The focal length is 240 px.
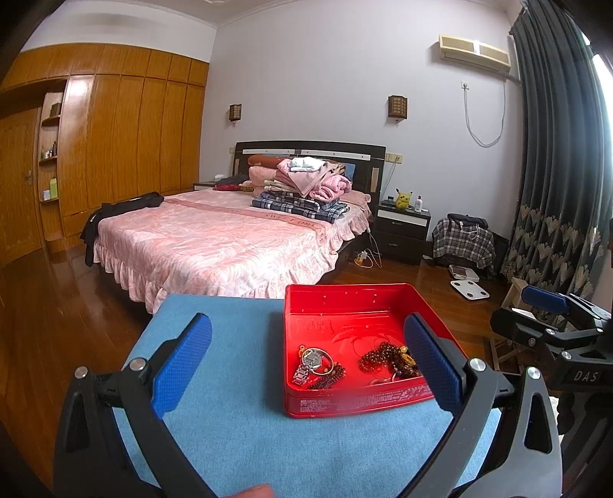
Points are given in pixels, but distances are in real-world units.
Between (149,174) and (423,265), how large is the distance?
11.570ft

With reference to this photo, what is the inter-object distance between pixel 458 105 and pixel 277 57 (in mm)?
2286

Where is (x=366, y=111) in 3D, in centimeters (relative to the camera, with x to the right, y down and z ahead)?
(61.7, -149.1, 213.0)

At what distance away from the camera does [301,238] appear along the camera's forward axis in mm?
1113

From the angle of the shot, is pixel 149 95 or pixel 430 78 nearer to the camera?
pixel 430 78

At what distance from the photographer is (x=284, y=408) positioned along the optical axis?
25.2cm

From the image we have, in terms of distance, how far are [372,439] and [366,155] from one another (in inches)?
96.14

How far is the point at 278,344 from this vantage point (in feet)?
1.22

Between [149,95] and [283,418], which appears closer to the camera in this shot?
[283,418]

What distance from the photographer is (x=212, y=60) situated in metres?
2.67

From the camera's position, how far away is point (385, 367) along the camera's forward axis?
325 mm

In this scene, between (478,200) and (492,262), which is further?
(478,200)

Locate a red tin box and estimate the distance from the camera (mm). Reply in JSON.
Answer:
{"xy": [345, 303], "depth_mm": 446}

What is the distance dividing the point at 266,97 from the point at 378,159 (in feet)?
5.47

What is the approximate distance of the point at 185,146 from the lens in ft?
9.81

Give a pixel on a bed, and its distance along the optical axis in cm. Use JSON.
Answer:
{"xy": [230, 238], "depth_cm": 96.4}

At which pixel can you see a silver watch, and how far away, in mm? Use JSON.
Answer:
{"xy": [311, 364], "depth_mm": 309}

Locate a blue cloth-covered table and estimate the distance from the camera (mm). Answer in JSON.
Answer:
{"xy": [238, 429], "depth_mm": 214}

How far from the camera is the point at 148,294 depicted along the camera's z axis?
2.591ft

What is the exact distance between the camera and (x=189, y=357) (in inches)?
3.35

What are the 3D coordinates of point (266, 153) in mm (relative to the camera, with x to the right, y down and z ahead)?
(-531, -1228, 2734)
